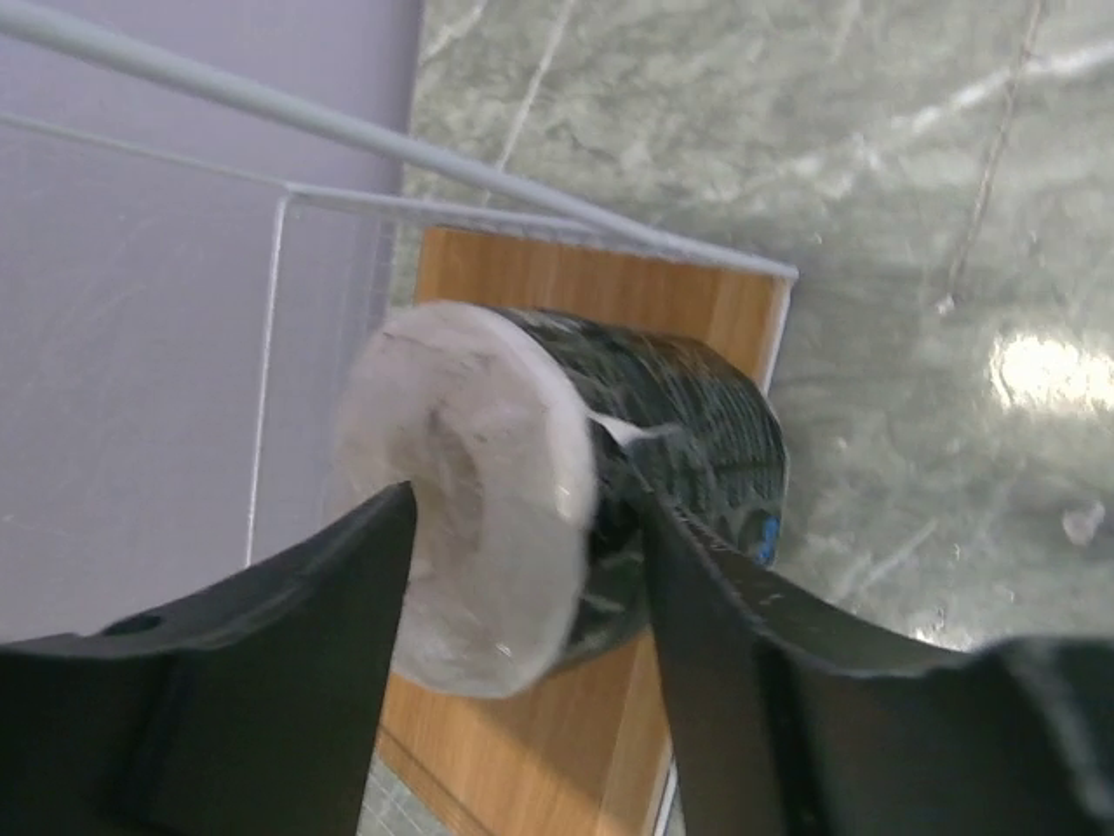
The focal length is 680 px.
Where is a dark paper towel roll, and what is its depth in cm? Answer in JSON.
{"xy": [524, 422], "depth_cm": 14.6}
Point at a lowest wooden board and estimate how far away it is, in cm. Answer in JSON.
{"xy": [566, 758], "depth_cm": 28.5}
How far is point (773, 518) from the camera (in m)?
0.206
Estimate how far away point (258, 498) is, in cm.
36.3
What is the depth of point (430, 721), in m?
0.347
